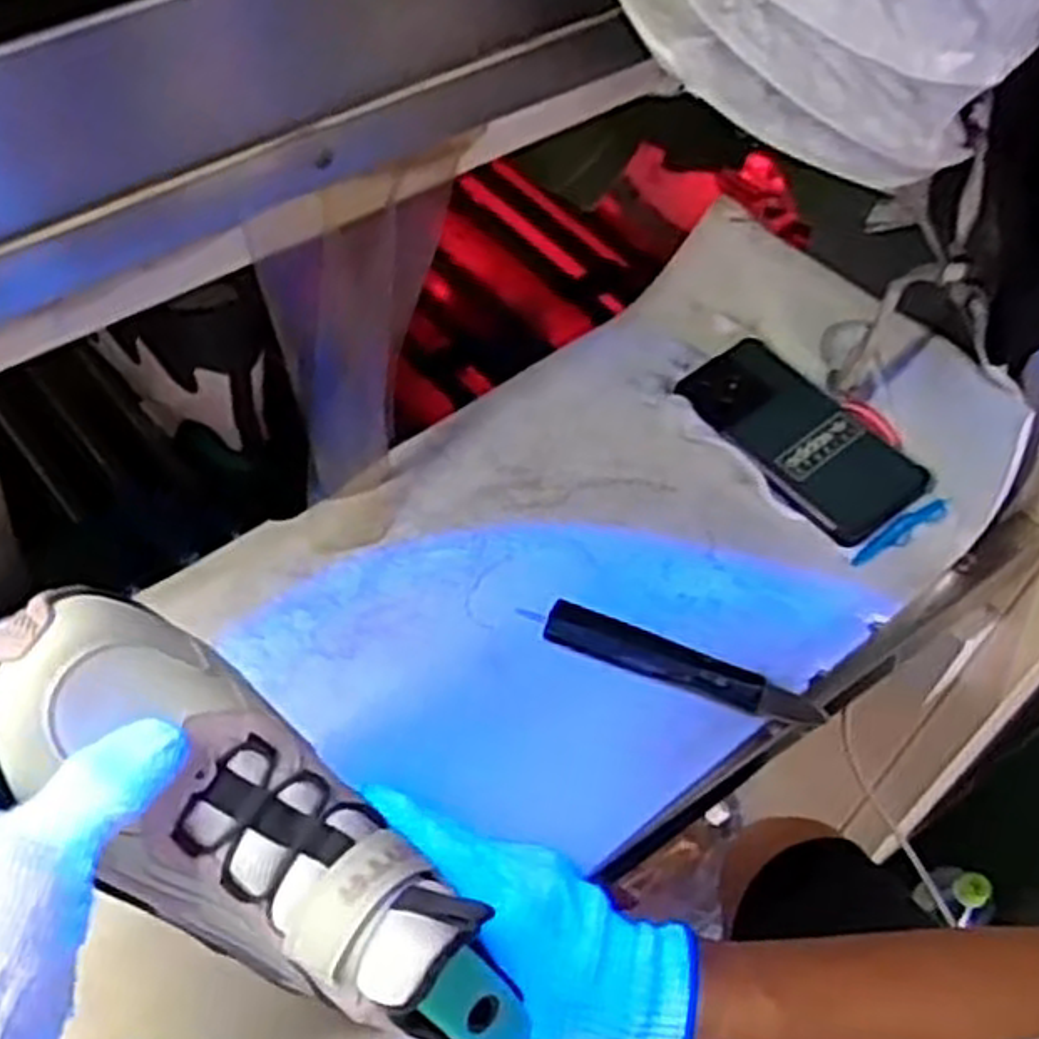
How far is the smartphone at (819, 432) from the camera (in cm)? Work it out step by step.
Opposite edges: (705, 363), (896, 517)
Actual size across the view ≈ 16.4 cm
Size in the image = sqrt((896 - 705)^2 + (517 - 363)^2) = 245 px
Focal length ≈ 1130 px
Depth = focal length * actual size / size in the image = 1130 * 16.4 / 245 = 75.6 cm
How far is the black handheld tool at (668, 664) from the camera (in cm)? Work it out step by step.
Opposite edges: (546, 616), (825, 721)
Actual size across the view ≈ 17.5 cm
Size in the image = sqrt((825 - 546)^2 + (721 - 616)^2) = 298 px
Depth = focal length * actual size / size in the image = 1130 * 17.5 / 298 = 66.4 cm
